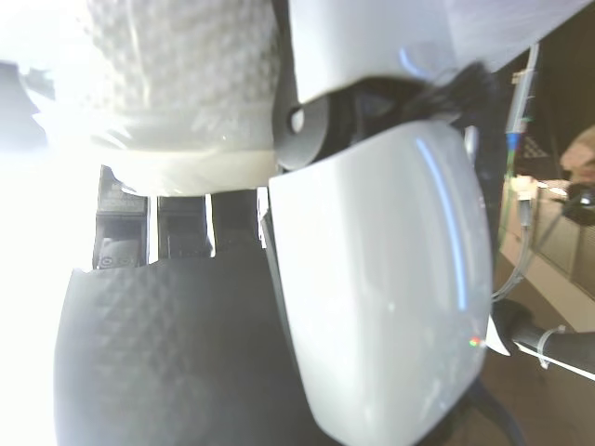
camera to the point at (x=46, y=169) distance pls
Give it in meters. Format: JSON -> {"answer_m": 0.396}
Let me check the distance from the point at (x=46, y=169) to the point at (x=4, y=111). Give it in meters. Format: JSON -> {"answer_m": 0.082}
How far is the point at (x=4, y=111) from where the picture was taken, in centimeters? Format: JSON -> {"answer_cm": 35.4}
